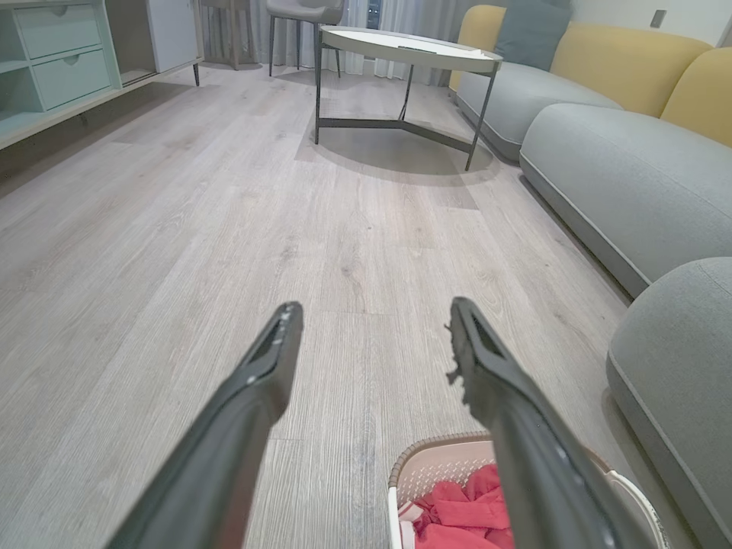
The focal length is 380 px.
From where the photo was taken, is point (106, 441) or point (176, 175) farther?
point (176, 175)

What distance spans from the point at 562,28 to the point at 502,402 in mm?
3311

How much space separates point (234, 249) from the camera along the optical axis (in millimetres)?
1015

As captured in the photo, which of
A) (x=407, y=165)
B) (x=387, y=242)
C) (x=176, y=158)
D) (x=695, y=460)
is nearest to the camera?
(x=695, y=460)

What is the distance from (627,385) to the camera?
1.991 feet

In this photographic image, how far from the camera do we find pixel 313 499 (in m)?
0.544

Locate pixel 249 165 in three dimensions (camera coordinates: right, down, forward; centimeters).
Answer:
(-45.6, -43.2, 146.2)

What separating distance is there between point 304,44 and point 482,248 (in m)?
2.983

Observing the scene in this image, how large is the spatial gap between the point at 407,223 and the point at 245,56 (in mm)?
2985

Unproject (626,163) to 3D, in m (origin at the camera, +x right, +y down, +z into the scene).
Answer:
(0.752, -0.321, 1.009)

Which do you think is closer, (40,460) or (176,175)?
(40,460)

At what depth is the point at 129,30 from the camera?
5.537 ft

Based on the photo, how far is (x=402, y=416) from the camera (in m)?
0.659

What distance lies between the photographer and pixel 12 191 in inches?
45.19

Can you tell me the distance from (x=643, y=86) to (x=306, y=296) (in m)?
1.919

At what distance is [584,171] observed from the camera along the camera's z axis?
1.175 meters

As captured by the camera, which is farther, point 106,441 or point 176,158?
point 176,158

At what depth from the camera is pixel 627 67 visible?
1.777 metres

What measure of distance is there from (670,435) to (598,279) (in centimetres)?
63.8

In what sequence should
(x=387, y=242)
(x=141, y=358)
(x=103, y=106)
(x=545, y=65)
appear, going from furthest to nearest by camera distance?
(x=545, y=65) > (x=103, y=106) > (x=387, y=242) > (x=141, y=358)

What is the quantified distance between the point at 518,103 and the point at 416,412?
1603mm

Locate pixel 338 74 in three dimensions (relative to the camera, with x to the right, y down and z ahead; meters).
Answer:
(-0.249, -1.783, 3.234)

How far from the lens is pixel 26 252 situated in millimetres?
929
